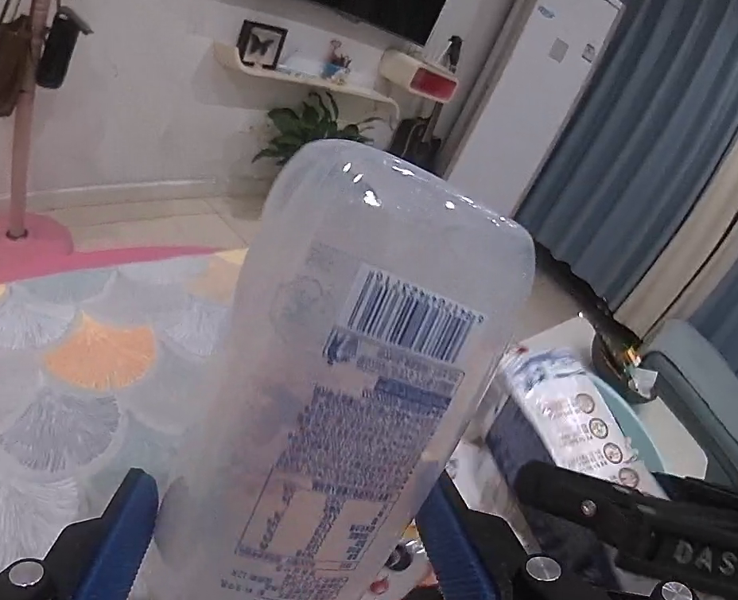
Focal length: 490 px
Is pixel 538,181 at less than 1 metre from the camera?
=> No.
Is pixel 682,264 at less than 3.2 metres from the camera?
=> Yes.
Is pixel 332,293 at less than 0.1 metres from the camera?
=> Yes.
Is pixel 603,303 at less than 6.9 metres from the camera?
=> Yes.
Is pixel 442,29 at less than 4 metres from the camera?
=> Yes.
